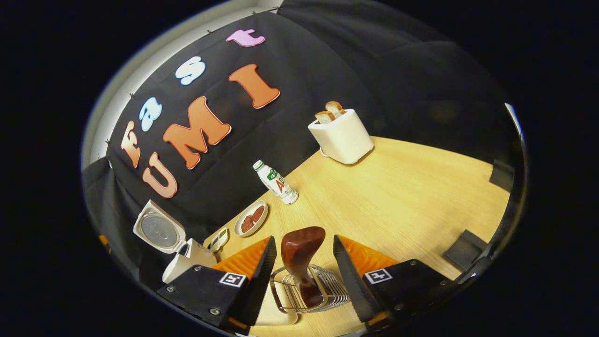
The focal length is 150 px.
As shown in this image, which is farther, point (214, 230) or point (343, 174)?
point (214, 230)

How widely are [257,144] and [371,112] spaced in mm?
701

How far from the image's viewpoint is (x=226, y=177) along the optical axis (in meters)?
0.762

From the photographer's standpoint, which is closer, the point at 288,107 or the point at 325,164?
the point at 325,164

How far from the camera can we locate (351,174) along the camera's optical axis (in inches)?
16.49

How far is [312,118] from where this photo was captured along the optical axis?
741 millimetres

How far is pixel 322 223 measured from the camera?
0.339m

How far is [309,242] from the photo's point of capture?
0.099 m

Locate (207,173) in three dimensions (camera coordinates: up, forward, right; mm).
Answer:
(-15, 728, -530)

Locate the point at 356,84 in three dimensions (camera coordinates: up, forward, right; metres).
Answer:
(0.573, 0.694, 0.323)

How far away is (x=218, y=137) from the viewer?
673 mm

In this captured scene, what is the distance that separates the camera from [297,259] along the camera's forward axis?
0.102 m

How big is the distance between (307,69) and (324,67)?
0.096 m

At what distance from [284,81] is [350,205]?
719mm

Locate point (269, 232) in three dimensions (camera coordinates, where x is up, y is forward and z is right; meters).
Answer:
(-0.225, 0.444, -0.103)

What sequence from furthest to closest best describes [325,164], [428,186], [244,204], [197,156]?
[244,204], [197,156], [325,164], [428,186]

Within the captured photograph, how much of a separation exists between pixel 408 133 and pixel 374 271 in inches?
34.10

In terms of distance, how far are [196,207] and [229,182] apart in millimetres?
344

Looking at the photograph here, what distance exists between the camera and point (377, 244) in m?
0.205

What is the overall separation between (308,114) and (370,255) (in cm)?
75.8

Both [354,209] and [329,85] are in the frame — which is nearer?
[354,209]

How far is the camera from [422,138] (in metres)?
0.582

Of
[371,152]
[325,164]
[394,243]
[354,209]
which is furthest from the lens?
[325,164]
